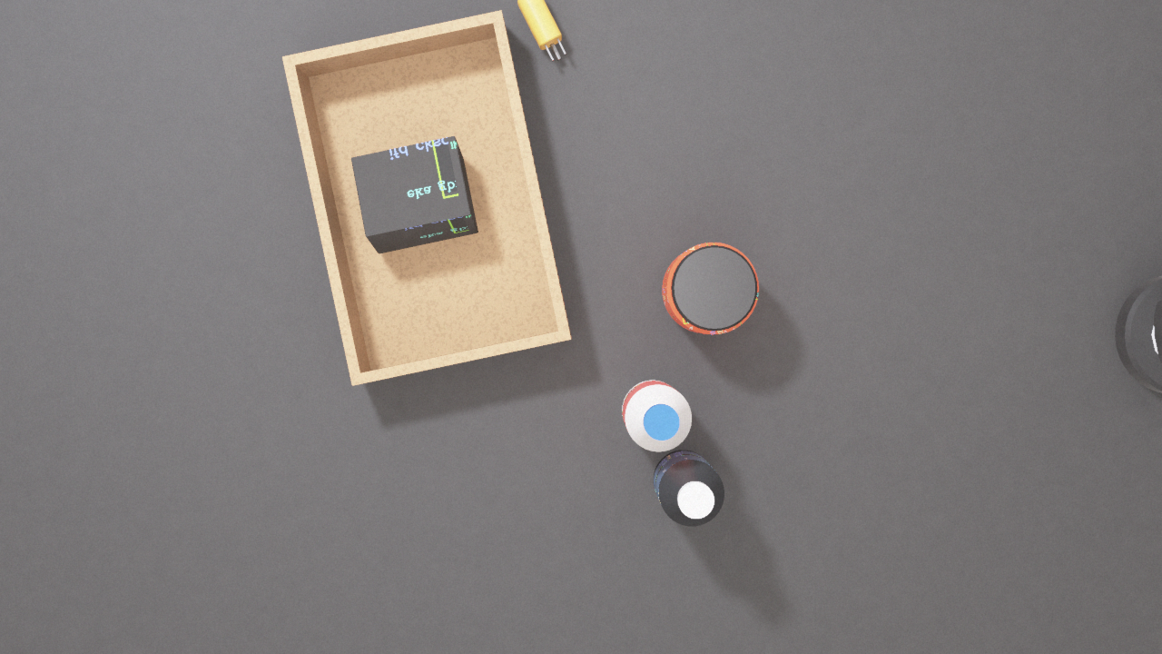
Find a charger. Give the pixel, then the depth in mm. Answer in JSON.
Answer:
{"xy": [542, 25], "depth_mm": 1467}

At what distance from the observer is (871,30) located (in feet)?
4.930

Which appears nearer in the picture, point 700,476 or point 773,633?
point 700,476

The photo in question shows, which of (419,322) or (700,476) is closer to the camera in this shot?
(700,476)

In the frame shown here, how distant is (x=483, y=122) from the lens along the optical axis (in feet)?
4.921

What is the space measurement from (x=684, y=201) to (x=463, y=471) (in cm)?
32.8

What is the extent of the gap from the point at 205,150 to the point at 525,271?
1.053 ft

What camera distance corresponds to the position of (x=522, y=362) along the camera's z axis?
59.23 inches

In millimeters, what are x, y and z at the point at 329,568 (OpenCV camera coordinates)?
(-237, 227, 1505)

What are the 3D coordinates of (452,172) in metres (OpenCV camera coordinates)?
(-0.115, -0.138, 1.427)

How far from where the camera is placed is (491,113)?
4.921 feet

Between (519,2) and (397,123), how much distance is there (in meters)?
0.161

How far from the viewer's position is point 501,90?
4.921 ft

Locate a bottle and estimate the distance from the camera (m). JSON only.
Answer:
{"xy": [688, 488], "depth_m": 1.332}

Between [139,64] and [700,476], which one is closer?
[700,476]

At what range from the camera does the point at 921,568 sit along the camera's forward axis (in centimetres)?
150.5

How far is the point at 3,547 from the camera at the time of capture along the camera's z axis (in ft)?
4.939

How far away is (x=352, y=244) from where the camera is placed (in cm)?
150.1

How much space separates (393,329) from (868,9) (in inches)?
21.14
